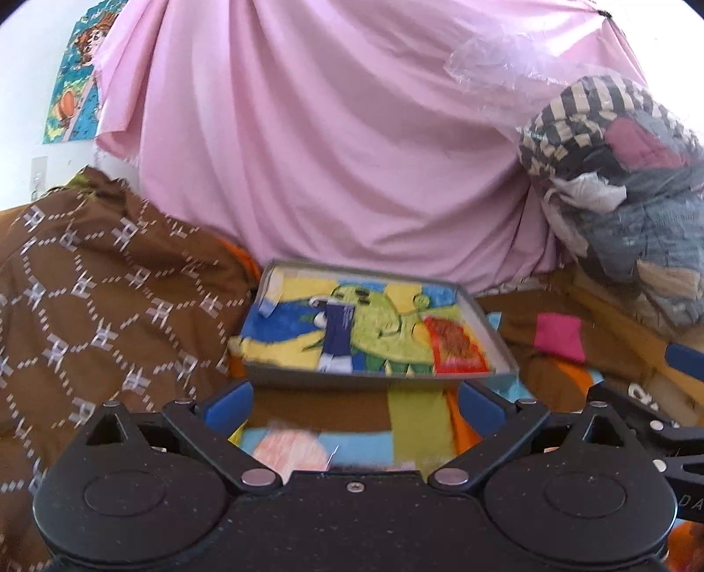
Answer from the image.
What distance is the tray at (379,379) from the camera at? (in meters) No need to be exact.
The camera is 0.36 m from the tray at (379,379).

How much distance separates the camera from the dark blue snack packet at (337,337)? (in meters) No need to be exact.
Somewhere near 0.44 m.

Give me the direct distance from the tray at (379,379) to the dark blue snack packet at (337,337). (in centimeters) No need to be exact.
11 cm

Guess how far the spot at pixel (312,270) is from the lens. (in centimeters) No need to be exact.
56 cm from the camera.

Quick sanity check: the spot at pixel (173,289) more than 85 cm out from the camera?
Nope

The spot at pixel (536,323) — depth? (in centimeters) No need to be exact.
45 cm from the camera.

